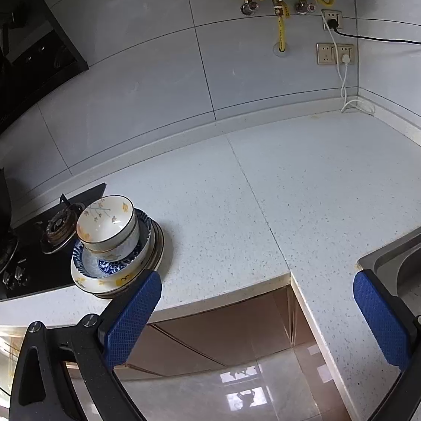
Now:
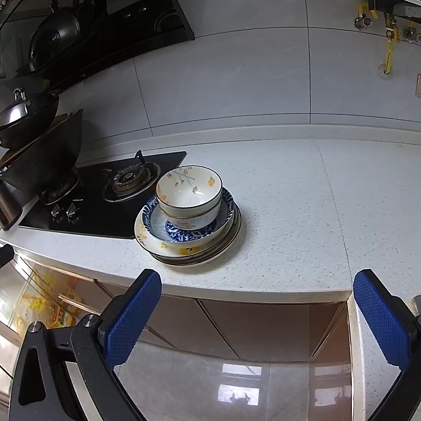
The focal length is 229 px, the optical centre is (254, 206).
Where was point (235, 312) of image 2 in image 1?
[191, 325]
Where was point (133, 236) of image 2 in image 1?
[74, 282]
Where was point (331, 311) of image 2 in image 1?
[285, 296]
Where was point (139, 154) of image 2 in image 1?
[63, 198]
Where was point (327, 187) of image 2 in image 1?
[243, 178]
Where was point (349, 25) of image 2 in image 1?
[236, 13]
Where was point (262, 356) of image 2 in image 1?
[246, 356]
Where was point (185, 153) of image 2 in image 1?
[104, 185]
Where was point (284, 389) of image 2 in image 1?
[280, 381]
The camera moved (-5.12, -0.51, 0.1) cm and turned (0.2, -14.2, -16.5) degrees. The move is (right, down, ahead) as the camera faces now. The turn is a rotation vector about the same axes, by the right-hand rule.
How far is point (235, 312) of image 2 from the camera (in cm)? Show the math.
Same point in image 1: (191, 325)
Lens distortion: too large to triangulate
Estimated depth ≈ 45.0 cm
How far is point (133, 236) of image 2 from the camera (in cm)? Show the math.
Same point in image 1: (74, 282)
Lens distortion: too large to triangulate
Estimated depth ≈ 46.8 cm
